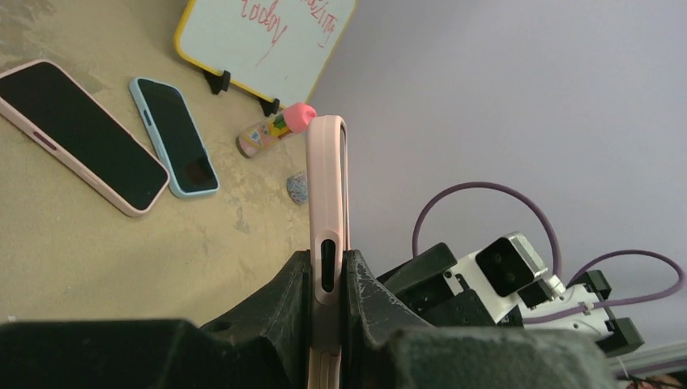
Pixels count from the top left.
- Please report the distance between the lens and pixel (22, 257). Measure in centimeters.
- 24.5 cm
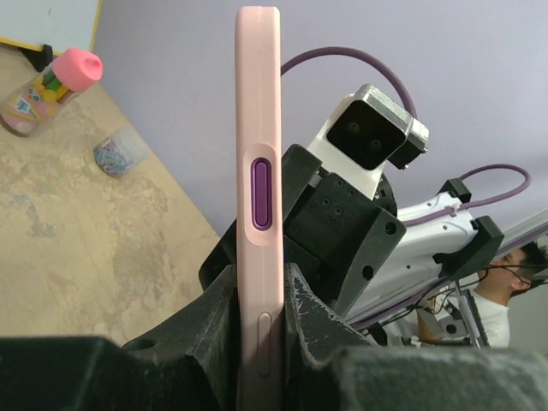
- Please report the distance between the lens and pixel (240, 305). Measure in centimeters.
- 9.7 cm
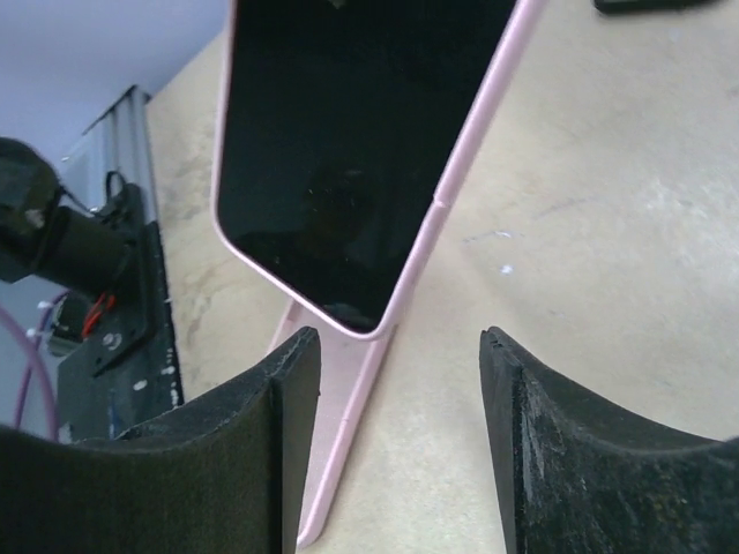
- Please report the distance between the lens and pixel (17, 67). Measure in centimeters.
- 58.8 cm
